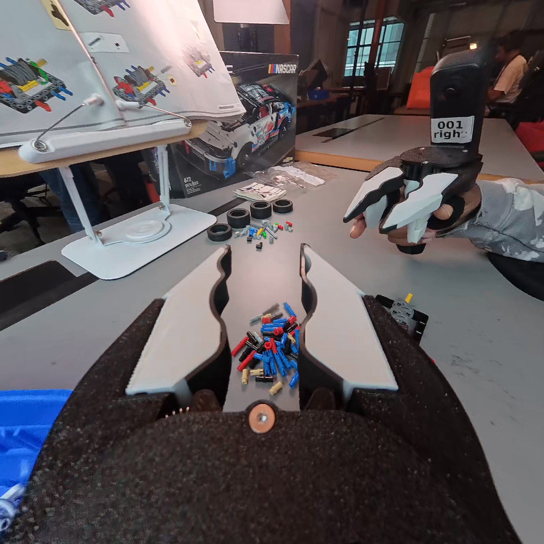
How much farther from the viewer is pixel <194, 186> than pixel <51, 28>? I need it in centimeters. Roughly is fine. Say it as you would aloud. Thirty-one centimetres
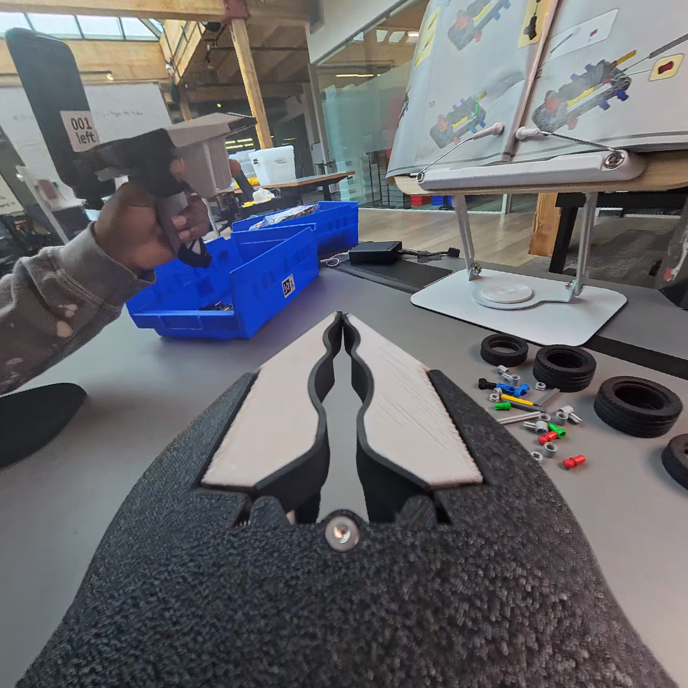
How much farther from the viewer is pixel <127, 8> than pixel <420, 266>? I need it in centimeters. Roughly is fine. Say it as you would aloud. Three hundred fifteen centimetres
